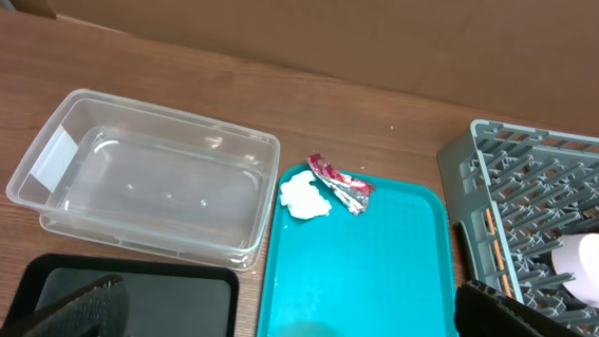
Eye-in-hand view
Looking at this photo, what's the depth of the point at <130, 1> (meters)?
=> about 0.644 meters
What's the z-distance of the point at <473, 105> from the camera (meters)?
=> about 0.784 meters
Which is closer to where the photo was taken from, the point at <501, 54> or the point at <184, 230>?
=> the point at <184, 230>
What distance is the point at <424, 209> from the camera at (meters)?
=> about 0.627 meters
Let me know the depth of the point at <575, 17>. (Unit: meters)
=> about 0.586 meters
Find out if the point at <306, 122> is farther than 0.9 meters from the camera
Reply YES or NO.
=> NO
